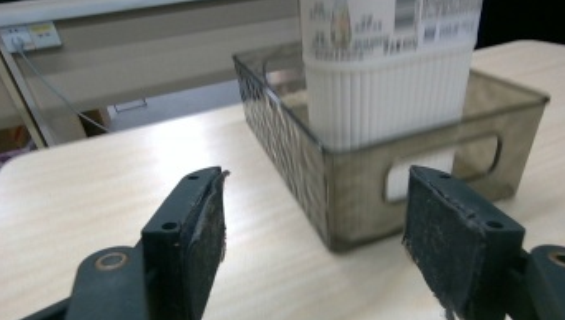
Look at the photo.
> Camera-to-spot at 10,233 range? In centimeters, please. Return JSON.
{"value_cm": 29.6}
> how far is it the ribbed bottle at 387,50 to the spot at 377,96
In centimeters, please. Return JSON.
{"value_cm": 2.8}
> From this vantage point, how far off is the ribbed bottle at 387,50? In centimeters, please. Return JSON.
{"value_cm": 20.9}
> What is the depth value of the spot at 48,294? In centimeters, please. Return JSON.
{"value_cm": 24.1}
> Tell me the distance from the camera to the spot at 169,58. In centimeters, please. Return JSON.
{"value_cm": 149.1}
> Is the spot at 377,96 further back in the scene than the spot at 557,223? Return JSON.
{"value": false}
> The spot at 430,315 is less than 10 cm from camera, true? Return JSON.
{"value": false}
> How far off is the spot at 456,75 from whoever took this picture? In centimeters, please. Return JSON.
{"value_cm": 23.3}
